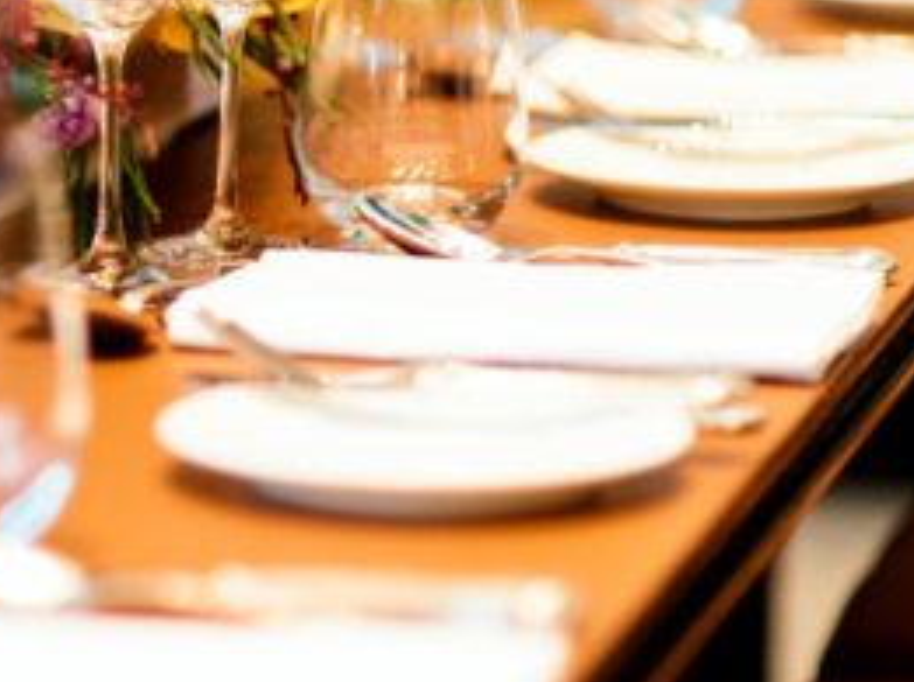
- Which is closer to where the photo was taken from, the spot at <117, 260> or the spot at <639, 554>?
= spot at <639, 554>
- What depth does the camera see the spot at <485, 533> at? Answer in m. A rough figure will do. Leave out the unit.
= 1.9
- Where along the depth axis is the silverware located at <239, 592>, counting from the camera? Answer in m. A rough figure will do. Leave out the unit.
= 1.8
